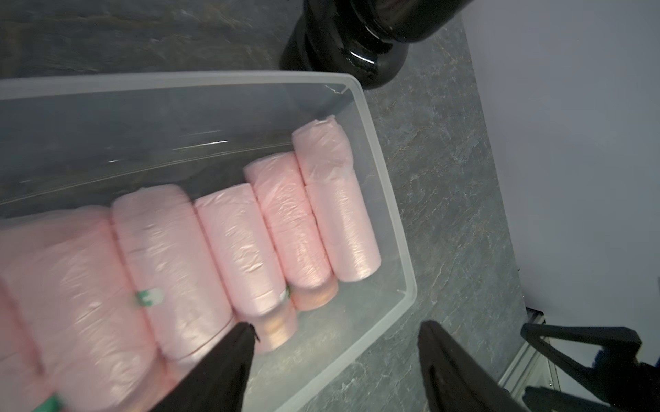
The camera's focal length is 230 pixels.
Question: the 3d offset from hand to the pink roll at (321,145) in hand frame
Answer: left 0.8 cm, up 4.3 cm, forward 12.5 cm

